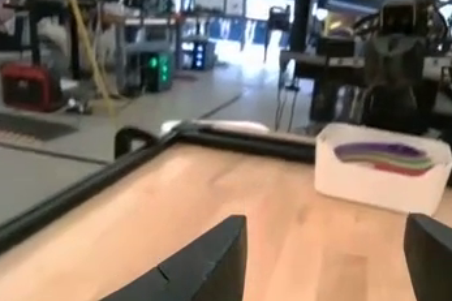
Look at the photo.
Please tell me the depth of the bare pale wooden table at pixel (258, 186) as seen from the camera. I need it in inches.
24.8 inches.

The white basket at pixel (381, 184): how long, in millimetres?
182 millimetres.

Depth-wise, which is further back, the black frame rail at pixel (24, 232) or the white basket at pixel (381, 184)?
The white basket.

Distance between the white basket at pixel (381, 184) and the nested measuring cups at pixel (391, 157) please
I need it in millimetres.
53 millimetres.

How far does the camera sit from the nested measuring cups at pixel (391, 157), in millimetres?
617 millimetres.

